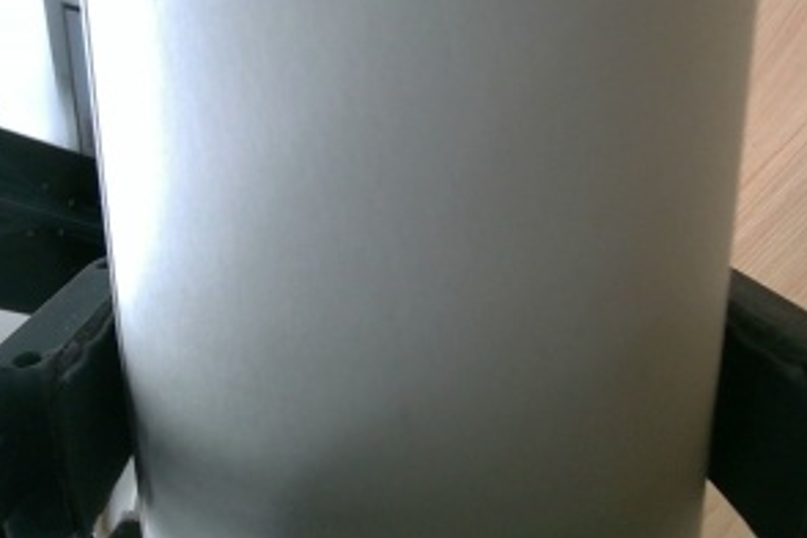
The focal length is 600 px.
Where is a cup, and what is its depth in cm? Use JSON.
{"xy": [426, 223], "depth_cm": 5.6}
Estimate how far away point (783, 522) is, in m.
0.068
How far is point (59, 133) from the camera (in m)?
1.867
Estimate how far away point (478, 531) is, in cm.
6.2
